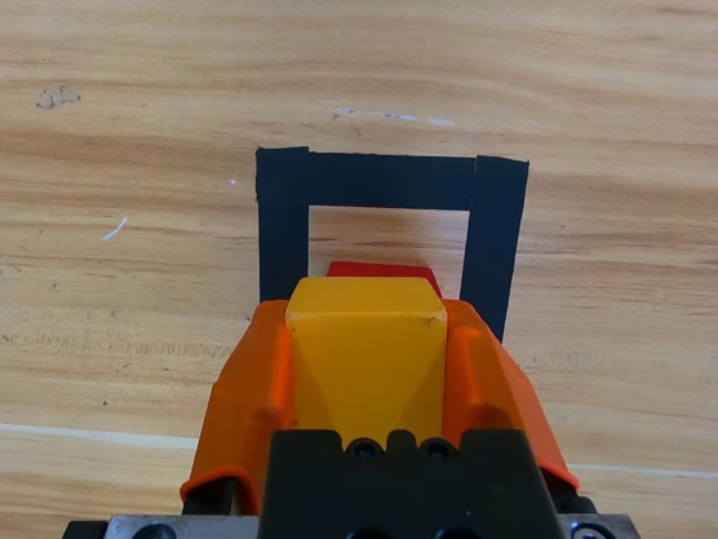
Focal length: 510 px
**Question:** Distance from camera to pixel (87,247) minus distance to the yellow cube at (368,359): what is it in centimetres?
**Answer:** 7.8 cm behind.

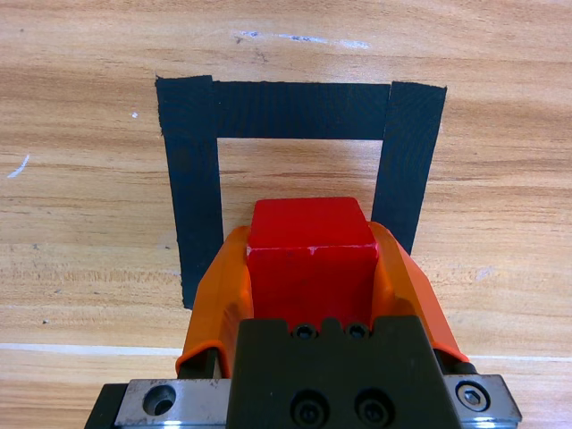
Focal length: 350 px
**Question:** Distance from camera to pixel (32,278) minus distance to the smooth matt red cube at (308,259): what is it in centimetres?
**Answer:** 5.6 cm behind.

